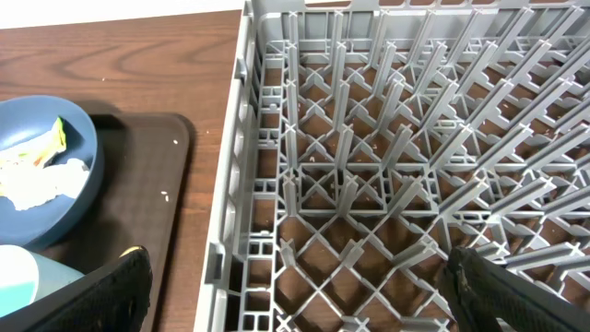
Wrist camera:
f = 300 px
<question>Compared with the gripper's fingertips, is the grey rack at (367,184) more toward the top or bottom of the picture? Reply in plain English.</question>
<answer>The grey rack at (367,184) is nearer the top of the picture than the gripper's fingertips.</answer>
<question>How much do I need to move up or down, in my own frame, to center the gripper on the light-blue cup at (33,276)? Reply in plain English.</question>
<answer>Should be 4.3 in down.</answer>
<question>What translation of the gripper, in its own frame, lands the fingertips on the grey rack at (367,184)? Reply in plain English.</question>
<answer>You'd move 3.1 in to the right, 3.2 in down and 8.3 in forward.</answer>
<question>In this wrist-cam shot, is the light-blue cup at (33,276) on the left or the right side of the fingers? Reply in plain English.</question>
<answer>That's left.</answer>
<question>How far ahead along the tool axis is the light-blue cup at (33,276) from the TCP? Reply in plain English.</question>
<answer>Something like 4.2 in.</answer>
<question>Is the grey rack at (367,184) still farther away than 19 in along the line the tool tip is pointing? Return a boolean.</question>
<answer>False</answer>
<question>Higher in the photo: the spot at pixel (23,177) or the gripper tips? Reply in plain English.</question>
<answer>In the photo, the spot at pixel (23,177) appears higher than the gripper tips.</answer>
